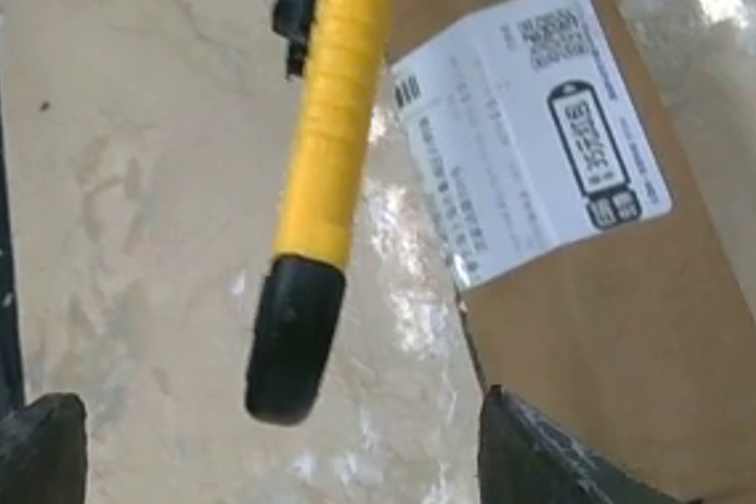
Q: Tell me how wide the white label is. Measure in inches. Answer in JSON.
A: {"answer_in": 2.4}
Q: please estimate depth for the white label
Measure in inches. Answer in JSON.
A: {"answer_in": 11.2}
Q: how far away is the box at (x=603, y=303) from the camera in this shot
Measure in inches. Answer in JSON.
A: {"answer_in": 10.6}
